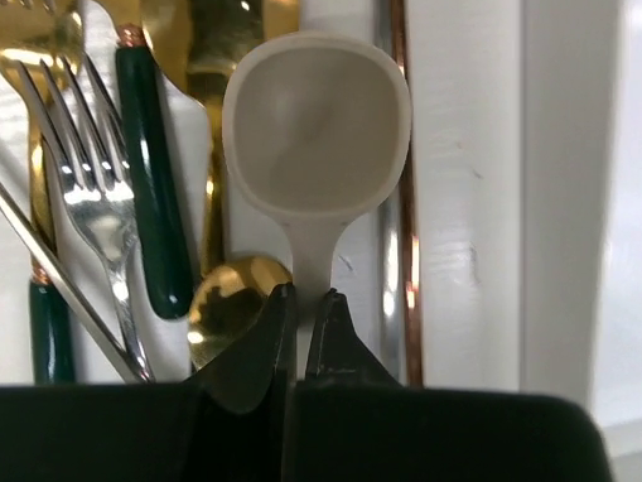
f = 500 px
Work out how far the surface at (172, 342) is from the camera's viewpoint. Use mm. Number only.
171

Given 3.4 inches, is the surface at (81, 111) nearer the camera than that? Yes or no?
No.

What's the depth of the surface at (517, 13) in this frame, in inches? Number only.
5.7

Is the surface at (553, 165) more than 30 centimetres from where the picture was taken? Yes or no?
No.

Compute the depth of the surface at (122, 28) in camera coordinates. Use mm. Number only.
129

